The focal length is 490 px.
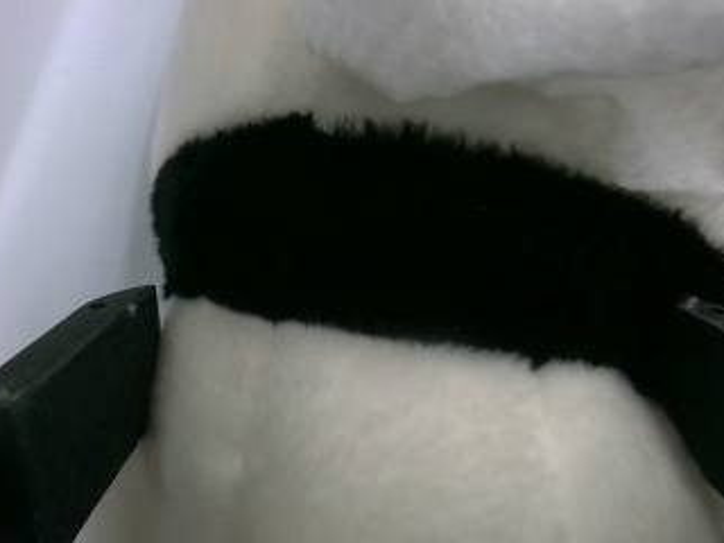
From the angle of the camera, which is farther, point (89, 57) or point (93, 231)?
point (89, 57)

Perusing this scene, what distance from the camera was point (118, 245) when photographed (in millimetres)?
172

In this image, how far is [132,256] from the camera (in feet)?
0.564

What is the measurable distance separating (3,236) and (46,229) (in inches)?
0.53

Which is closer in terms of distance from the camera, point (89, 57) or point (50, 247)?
point (50, 247)

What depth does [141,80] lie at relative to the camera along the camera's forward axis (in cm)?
19.6

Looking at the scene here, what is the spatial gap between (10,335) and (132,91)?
103 mm

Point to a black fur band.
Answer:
(415,238)

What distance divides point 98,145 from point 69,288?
0.057m

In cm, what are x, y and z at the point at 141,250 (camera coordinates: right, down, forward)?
(-7.9, -0.8, 17.3)

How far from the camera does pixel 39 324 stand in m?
0.158

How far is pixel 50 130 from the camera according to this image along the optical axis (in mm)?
181

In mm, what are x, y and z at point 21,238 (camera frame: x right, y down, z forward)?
(-118, -11, 166)

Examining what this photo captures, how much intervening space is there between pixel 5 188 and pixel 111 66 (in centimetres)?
6.4

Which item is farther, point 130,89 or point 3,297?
point 130,89

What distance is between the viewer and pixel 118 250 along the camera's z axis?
0.563 feet

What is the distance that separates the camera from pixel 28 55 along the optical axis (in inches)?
7.39

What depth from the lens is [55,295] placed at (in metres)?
0.163
